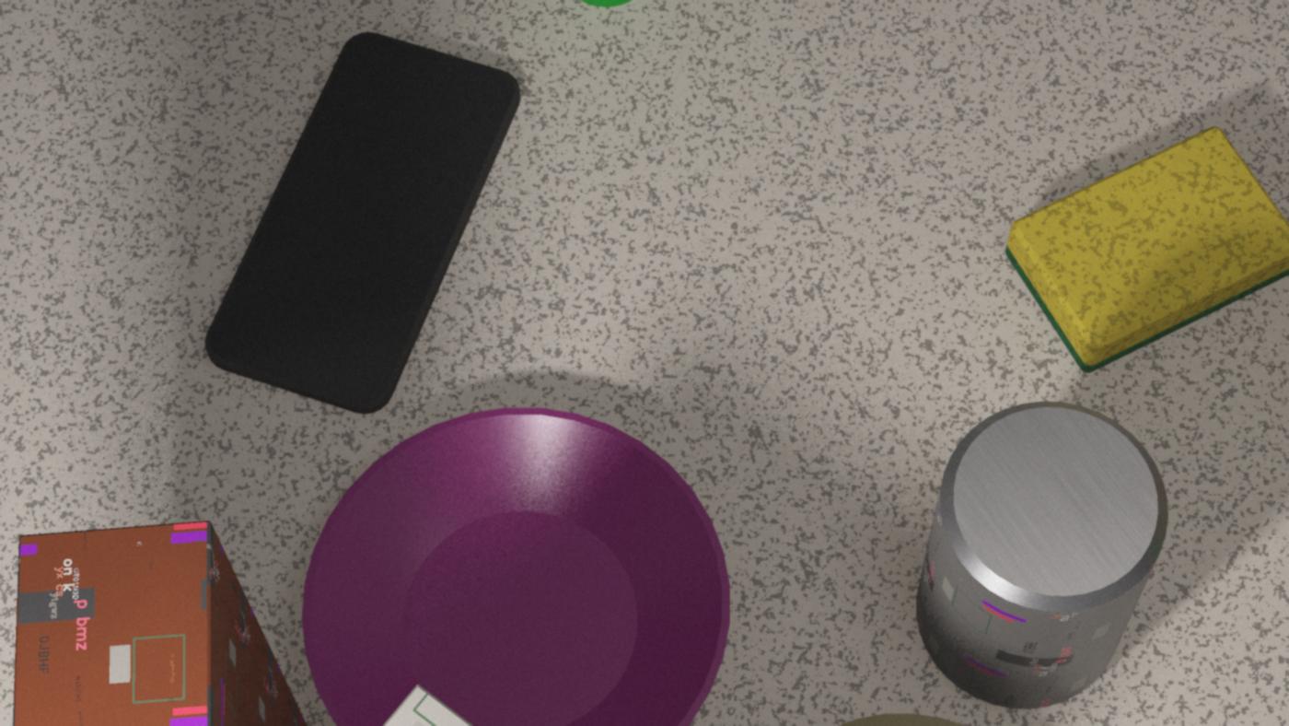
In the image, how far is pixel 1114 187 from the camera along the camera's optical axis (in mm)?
963

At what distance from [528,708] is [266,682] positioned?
136 millimetres

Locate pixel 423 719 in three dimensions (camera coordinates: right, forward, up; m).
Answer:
(-0.063, 0.722, -0.102)

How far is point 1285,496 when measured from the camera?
93.4 cm

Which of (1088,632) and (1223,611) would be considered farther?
(1223,611)

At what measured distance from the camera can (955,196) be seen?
3.249 ft

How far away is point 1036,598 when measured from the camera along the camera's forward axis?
0.80 meters

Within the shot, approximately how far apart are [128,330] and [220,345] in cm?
4.0

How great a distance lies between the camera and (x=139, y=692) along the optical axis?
26.95 inches

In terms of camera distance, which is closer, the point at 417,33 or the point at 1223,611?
the point at 1223,611

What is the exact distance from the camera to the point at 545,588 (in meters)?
0.92

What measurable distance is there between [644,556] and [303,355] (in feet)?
0.50

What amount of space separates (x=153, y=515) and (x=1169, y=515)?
37.7 centimetres

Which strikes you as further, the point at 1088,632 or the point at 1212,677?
the point at 1212,677

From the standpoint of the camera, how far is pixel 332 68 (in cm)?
101.4

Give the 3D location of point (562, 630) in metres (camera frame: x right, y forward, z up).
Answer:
(-0.030, 0.913, -0.097)

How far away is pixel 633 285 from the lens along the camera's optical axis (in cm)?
97.7
